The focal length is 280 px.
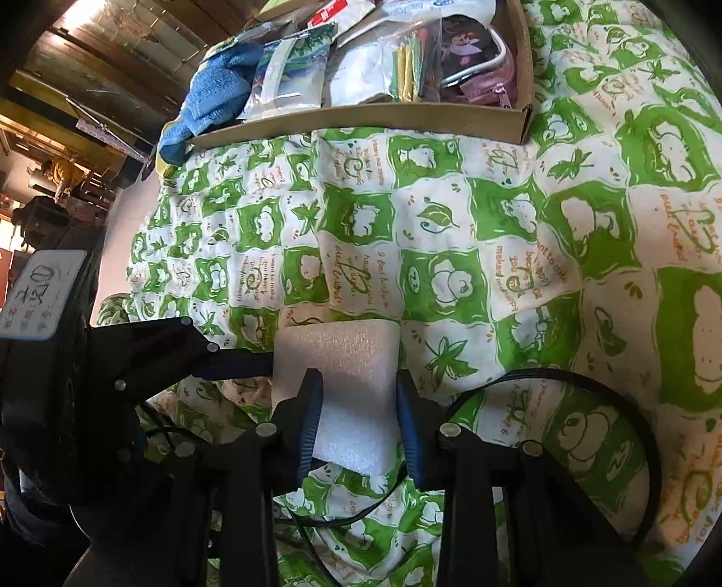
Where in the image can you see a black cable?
[587, 384]

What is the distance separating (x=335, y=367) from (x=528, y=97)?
16.6 cm

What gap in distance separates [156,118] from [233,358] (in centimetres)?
226.9

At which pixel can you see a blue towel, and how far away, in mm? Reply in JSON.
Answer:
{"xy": [212, 90], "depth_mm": 161}

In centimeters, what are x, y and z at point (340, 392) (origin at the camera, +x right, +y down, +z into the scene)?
(-0.9, 4.0, 12.1)

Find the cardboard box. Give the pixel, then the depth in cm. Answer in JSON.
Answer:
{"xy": [361, 118], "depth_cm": 14.9}

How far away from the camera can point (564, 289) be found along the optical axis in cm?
8.9

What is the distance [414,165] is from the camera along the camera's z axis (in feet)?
0.468

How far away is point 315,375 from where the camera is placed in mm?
111

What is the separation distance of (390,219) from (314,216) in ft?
0.158

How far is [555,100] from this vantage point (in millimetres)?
94

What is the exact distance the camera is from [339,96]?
0.143 m

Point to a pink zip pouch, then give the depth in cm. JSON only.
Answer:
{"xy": [489, 86], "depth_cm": 11.5}

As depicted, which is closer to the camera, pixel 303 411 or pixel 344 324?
pixel 303 411

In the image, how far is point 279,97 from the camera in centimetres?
15.2

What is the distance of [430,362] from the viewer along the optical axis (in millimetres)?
124

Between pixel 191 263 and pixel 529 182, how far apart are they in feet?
0.826

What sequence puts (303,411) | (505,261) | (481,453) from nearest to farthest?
(481,453)
(303,411)
(505,261)

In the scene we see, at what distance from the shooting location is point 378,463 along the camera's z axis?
0.113 metres

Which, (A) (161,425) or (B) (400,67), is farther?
(A) (161,425)

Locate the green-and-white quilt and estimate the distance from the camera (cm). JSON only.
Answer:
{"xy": [451, 217], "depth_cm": 13.1}

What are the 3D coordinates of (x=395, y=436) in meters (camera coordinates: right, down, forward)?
(0.016, 0.060, 0.115)
